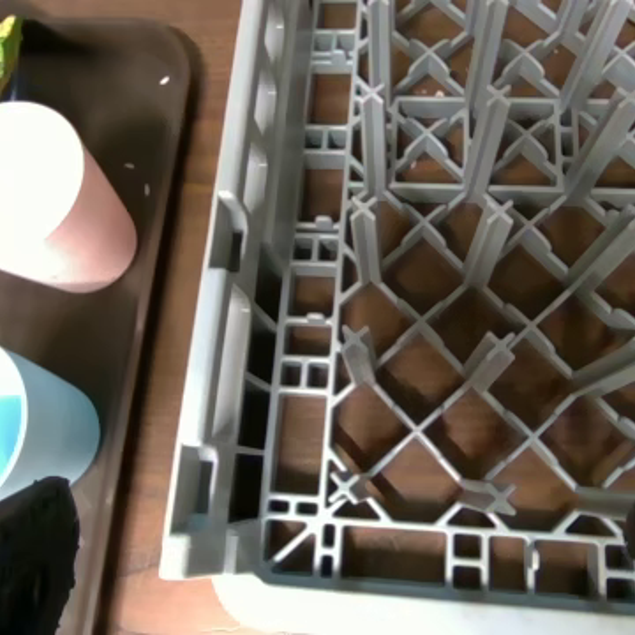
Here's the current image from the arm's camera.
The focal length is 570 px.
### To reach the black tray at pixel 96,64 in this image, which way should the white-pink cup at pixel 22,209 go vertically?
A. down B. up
B

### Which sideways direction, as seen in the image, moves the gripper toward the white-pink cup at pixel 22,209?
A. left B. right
A

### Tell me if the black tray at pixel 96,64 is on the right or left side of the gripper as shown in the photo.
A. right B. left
B

